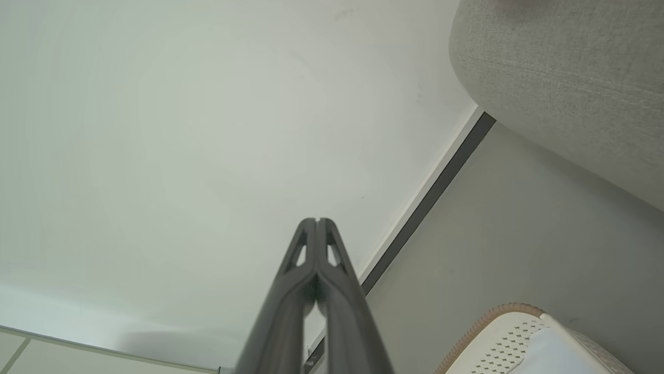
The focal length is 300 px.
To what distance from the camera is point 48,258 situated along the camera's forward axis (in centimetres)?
76.6

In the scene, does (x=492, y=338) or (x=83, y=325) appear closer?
(x=492, y=338)

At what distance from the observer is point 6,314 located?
838 mm

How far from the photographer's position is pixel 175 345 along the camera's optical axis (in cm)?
99.9

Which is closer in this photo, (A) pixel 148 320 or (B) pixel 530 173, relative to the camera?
(B) pixel 530 173

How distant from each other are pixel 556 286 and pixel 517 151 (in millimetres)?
292

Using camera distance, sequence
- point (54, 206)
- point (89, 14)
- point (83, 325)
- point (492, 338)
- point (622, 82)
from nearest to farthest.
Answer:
point (622, 82) < point (492, 338) < point (89, 14) < point (54, 206) < point (83, 325)

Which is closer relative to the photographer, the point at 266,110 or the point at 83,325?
the point at 266,110

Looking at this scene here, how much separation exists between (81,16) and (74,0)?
2.6cm

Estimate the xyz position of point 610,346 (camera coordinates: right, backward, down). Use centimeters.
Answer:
(37.4, -37.9, 21.3)

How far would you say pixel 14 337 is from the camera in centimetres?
63.4

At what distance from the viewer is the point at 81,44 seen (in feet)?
1.820

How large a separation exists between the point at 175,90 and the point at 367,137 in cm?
42.5

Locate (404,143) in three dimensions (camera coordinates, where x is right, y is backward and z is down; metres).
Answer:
(0.172, -0.732, -0.103)

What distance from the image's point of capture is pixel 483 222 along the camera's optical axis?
0.656m

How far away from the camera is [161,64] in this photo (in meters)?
0.590

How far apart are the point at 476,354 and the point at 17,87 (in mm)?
981

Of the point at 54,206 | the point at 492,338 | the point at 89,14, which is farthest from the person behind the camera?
the point at 54,206

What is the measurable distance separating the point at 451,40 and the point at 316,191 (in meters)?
0.461

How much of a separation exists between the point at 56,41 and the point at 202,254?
1.859 feet

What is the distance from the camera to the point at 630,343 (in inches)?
14.17

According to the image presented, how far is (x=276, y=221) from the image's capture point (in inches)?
31.23

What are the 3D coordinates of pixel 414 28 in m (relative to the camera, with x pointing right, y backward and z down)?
(0.163, -0.614, -0.313)
